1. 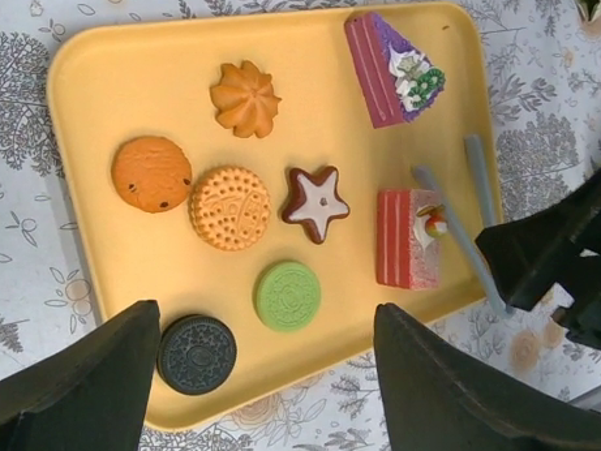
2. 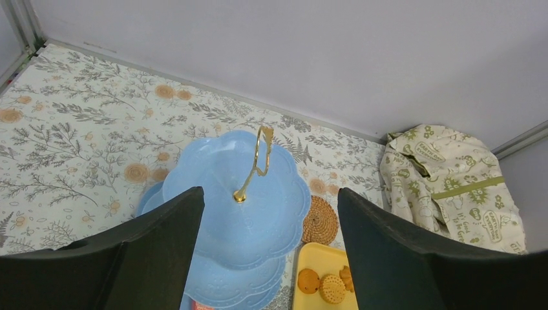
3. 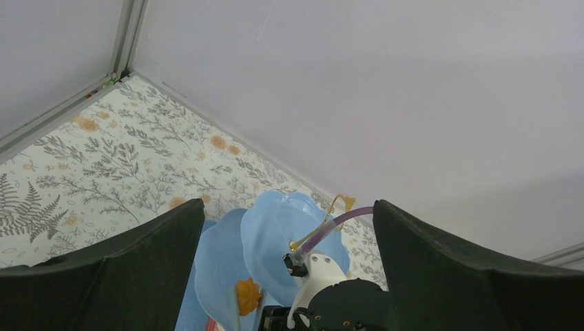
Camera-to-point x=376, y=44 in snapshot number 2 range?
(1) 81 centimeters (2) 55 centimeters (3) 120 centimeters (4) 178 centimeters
(2)
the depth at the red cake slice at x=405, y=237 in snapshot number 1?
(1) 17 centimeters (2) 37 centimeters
(2)
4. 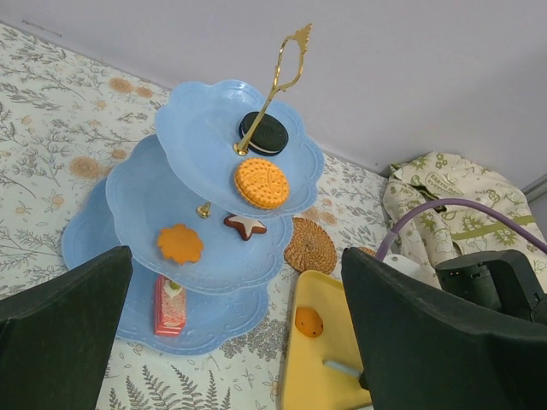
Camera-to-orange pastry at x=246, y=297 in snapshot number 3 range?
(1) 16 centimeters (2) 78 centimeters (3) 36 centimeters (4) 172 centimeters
(3)
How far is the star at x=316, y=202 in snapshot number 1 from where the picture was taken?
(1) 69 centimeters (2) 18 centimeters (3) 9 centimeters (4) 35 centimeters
(4)
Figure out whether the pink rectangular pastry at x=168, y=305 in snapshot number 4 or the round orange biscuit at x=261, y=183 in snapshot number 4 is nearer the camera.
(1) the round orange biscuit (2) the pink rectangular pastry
(1)
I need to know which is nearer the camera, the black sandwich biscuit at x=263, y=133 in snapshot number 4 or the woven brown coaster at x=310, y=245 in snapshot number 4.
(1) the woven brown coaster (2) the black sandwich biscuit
(2)
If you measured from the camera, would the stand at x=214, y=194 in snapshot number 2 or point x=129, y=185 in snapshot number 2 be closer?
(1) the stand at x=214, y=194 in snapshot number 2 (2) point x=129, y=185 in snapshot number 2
(1)
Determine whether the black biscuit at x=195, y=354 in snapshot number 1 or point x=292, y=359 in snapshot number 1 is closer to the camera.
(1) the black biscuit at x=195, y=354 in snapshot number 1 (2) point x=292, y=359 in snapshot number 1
(1)
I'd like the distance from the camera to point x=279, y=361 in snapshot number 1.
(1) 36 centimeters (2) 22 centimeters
(1)
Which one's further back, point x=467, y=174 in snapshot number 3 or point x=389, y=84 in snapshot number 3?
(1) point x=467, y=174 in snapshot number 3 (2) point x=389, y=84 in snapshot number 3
(1)
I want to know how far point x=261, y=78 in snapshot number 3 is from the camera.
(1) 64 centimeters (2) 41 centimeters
(1)
